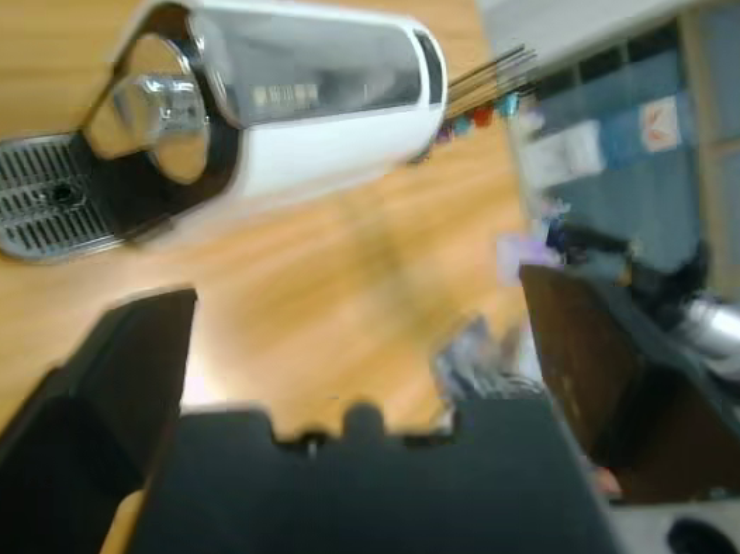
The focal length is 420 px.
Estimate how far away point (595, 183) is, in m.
2.168
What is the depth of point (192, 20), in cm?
18.4
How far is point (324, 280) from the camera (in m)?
0.507
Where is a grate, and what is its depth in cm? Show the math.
Position in the image: (37, 213)
Edge pixels: (10, 140), (61, 259)
Size in pixels = sqrt((61 - 10)^2 + (259 - 140)^2) = 129 px
Actual size ≈ 8.2 cm
Depth = focal length * actual size / size in pixels = 420 * 8.2 / 129 = 26.7 cm
